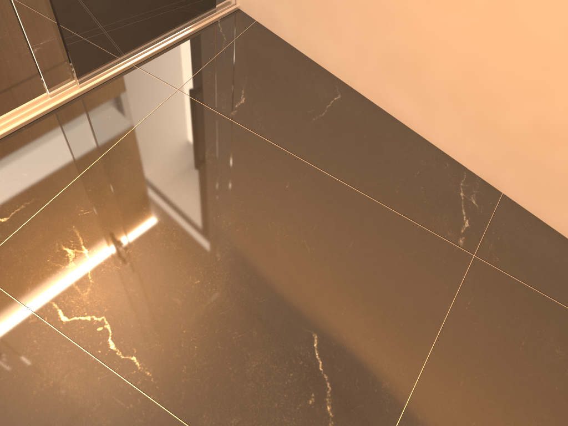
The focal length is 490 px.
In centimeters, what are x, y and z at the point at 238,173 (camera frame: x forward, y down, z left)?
(184, -15, 17)

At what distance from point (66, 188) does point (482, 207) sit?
1.53m

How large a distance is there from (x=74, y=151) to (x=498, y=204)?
1617mm

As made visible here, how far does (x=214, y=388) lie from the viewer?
1422mm

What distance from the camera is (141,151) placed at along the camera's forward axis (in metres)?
1.85

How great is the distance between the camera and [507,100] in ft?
5.52

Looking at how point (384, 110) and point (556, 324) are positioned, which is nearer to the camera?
point (556, 324)

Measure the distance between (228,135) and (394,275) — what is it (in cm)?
83

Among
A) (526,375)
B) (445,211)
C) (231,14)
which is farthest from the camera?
(231,14)

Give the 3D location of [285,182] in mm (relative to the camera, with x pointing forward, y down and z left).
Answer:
(1845, -113, -7)

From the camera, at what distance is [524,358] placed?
1.57m

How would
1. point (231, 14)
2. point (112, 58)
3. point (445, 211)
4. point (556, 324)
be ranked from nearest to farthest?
point (556, 324) → point (445, 211) → point (112, 58) → point (231, 14)

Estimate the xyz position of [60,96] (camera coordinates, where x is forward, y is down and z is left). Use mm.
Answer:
(1937, -460, 879)

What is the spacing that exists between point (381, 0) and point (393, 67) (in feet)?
0.86

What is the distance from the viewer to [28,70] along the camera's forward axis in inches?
79.0

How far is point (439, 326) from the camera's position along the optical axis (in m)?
1.60

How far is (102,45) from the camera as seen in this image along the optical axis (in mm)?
1904

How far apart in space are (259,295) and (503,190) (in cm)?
106

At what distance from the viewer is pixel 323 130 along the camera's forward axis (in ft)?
6.58

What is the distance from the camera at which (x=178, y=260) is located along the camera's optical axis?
1.63 metres

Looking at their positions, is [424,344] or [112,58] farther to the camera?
[112,58]

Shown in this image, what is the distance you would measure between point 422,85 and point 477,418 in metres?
1.18

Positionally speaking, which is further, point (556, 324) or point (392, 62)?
point (392, 62)
